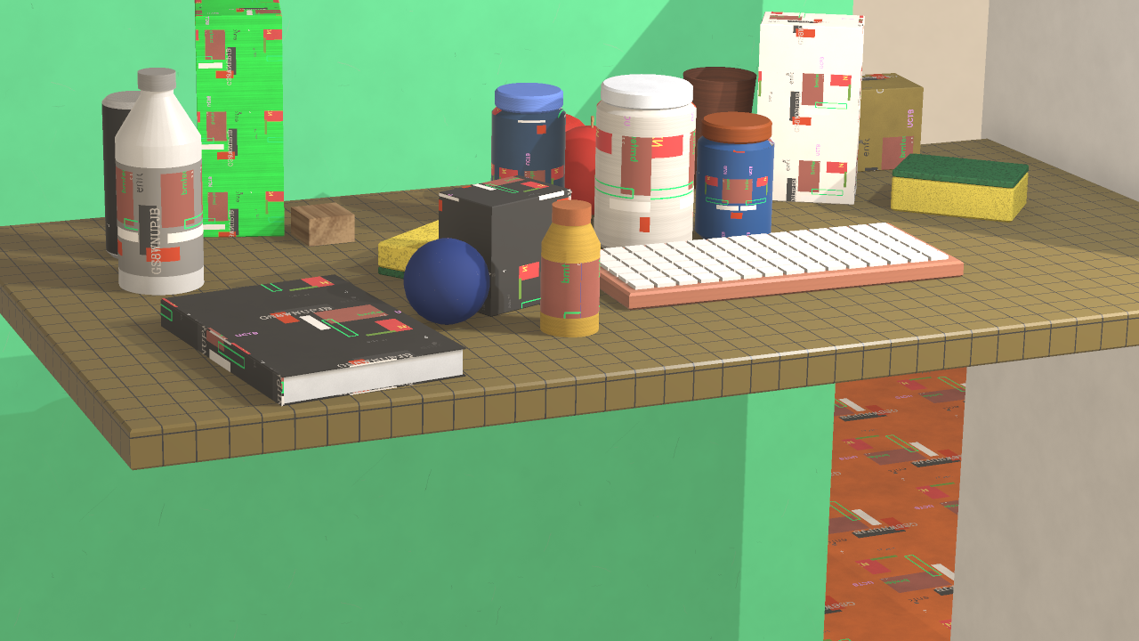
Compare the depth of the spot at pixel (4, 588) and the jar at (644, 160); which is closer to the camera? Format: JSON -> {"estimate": "jar at (644, 160)"}
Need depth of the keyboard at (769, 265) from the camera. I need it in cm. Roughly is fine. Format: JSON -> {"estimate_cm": 237}
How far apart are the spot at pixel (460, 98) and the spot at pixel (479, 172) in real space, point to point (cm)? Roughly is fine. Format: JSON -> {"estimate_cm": 8}
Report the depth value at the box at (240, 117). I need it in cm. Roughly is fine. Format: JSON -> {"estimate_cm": 246}
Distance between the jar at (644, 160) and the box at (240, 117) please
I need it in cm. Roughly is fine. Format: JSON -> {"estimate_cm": 34}
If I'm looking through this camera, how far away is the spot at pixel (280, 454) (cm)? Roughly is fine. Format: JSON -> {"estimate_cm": 303}
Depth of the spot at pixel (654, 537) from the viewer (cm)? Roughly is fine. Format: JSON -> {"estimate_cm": 324}
